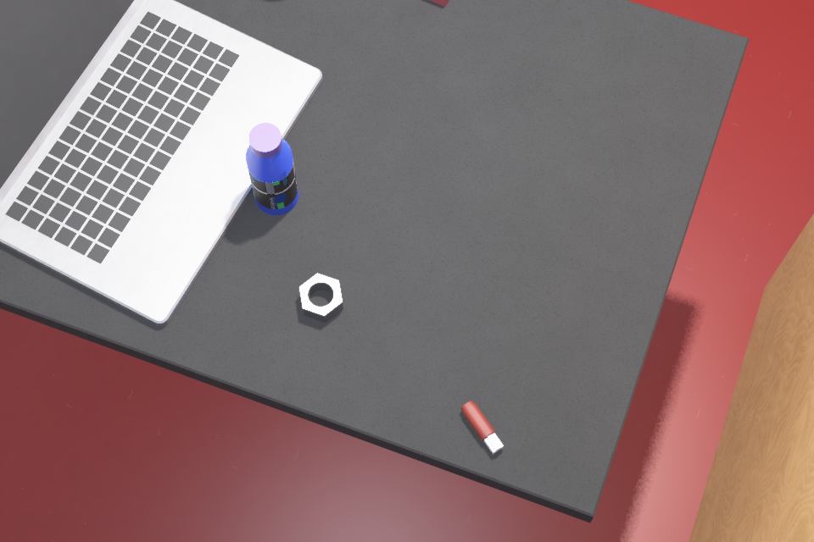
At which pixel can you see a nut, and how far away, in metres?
(317, 285), 1.354 metres

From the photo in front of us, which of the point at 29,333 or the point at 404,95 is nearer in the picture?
the point at 404,95

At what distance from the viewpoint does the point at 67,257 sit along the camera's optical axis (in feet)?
4.478

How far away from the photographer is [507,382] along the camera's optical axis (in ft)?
4.367

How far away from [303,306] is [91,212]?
0.770ft

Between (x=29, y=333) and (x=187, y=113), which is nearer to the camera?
(x=187, y=113)

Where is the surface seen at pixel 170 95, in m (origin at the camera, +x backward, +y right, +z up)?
(-1.431, -0.240, 0.179)

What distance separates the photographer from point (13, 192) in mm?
1391

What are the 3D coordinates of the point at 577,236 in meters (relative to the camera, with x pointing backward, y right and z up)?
(-1.387, 0.168, 0.034)

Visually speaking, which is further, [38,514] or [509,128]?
[38,514]

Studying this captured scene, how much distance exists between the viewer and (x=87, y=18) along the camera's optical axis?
142.4 centimetres

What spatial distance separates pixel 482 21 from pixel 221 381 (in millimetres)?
470

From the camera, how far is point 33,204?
1386 millimetres

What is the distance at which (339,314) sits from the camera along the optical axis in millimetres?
1356

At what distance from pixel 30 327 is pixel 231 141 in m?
0.715

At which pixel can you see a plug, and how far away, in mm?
(482, 426), 1300 mm

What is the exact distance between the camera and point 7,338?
1.988m

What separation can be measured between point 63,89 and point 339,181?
0.294 meters

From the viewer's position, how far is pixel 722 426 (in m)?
1.942
